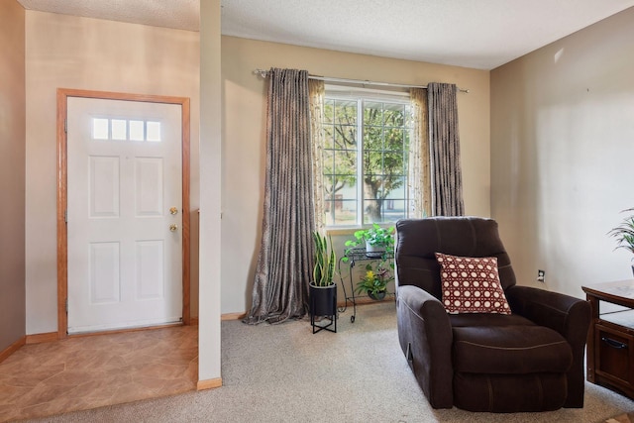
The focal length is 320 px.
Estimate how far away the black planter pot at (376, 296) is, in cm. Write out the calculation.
Endpoints: (367, 295), (386, 295)
Physical size: about 18.4 cm
Size in pixels = 386 - 367 = 19 px
Depth = focal length * physical size / size in pixels = 320 * 18.4 / 19 = 309.9 cm
